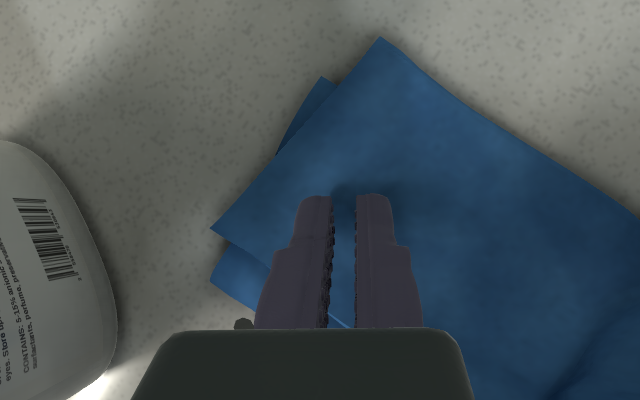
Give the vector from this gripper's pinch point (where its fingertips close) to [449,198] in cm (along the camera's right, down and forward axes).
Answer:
(3.8, -0.6, 0.6)

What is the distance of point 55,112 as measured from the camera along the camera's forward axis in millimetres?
200

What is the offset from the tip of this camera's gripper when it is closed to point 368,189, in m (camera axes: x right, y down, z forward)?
(0.009, -0.010, 0.009)

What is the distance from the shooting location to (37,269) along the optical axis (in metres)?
0.153

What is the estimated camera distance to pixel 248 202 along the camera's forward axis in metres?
0.179

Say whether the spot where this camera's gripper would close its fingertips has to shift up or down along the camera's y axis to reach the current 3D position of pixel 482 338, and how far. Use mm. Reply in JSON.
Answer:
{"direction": "down", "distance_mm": 41}

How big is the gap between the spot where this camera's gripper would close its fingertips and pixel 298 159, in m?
0.028

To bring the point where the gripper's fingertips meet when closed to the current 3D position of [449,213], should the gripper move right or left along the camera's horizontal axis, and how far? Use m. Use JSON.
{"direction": "right", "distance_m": 0.038}

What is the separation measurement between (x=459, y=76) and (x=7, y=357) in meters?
0.175

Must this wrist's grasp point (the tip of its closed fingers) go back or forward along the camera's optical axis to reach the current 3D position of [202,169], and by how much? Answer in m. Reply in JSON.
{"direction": "forward", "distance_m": 0.025}

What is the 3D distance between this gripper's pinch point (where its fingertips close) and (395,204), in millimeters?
21

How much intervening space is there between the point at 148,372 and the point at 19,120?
19.7cm

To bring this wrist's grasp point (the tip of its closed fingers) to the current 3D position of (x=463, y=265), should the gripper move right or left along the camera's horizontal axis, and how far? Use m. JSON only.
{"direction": "right", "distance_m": 0.043}

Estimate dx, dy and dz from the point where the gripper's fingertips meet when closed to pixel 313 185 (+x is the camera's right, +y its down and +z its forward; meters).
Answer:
(-0.011, -0.011, 0.010)

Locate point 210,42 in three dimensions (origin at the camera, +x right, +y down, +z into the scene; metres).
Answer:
(-0.044, -0.064, 0.195)

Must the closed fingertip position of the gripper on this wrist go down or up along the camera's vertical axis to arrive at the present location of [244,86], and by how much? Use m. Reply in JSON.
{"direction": "up", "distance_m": 0.051}

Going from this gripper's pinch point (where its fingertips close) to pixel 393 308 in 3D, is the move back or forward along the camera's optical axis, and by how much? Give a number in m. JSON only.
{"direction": "back", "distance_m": 0.065}

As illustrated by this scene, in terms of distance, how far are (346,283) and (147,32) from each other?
0.130 m

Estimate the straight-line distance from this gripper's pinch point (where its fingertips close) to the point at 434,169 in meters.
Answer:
0.038

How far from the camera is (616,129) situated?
0.588 ft
